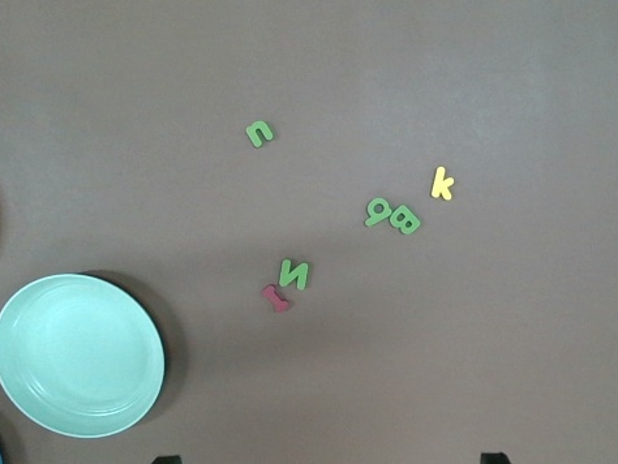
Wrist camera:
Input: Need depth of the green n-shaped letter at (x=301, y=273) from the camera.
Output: about 57.7 cm
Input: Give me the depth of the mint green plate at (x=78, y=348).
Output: about 59.5 cm
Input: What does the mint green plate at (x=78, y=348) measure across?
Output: about 19.8 cm
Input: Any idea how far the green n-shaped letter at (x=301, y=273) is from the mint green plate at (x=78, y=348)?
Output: about 28.3 cm
